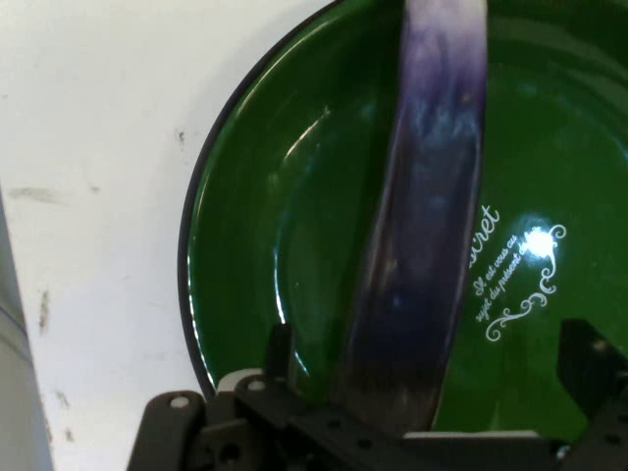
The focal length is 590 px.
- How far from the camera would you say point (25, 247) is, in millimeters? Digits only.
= 271
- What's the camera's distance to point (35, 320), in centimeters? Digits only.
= 26.7
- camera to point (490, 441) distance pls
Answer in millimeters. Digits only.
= 105
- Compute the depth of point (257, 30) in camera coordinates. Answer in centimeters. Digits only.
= 26.3
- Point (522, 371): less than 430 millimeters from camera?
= yes
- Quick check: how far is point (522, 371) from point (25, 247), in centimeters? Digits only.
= 22.0
